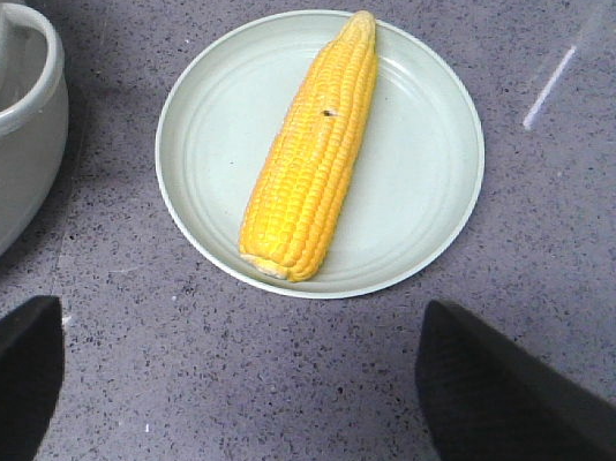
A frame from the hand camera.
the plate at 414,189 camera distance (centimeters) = 35.2
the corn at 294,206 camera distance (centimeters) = 30.9
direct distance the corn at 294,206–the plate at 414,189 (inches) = 3.5
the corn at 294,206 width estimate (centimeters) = 4.5
